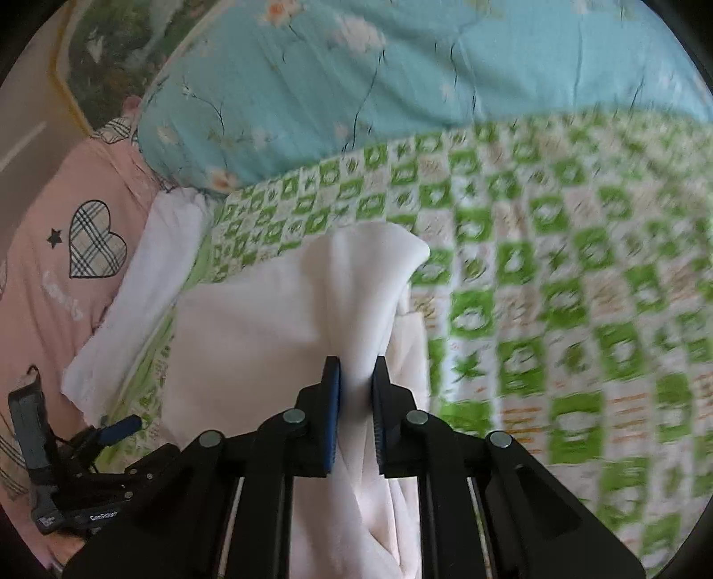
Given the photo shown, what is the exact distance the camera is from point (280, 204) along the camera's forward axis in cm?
43.4

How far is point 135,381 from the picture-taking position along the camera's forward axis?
0.368 m

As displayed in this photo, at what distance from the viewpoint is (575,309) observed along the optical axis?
15.6cm

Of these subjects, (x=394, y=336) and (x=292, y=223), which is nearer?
(x=394, y=336)

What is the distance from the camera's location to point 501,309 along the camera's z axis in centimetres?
20.0

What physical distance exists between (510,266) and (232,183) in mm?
540

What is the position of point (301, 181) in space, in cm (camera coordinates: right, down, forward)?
(-8.8, -18.9, 42.7)

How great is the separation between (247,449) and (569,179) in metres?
0.327

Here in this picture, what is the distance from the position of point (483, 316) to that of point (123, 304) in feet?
2.314

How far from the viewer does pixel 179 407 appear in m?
0.171

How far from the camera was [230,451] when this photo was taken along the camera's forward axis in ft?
0.211

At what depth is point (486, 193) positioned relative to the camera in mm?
255

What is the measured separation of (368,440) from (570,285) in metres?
0.191

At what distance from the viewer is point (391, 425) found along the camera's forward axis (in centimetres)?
7.6

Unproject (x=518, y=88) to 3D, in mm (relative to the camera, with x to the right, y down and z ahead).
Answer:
(215, -269, 233)

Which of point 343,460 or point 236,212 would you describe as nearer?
point 343,460

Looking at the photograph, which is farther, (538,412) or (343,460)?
(538,412)

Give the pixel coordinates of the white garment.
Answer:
(268, 348)
